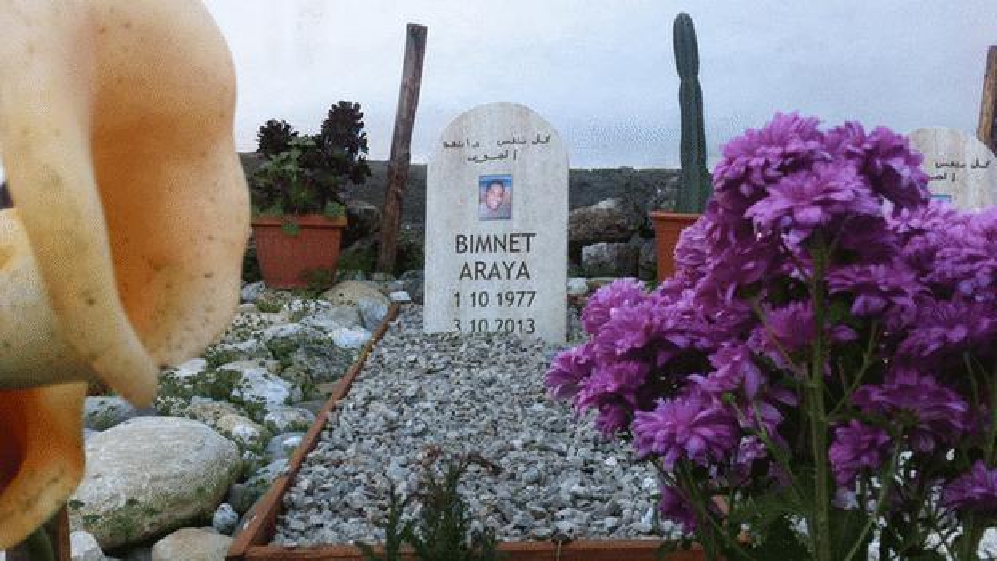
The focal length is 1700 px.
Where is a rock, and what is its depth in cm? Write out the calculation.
Location: (152, 478)
Opposite edges: (69, 512), (234, 445)
Size in pixels = sqrt((234 - 69)^2 + (512 - 445)^2) = 178 px
Actual size ≈ 35.2 cm
Depth = focal length * actual size / size in pixels = 1700 * 35.2 / 178 = 336.2 cm
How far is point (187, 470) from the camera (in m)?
3.390
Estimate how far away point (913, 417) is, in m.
2.494
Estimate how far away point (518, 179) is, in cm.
472.1
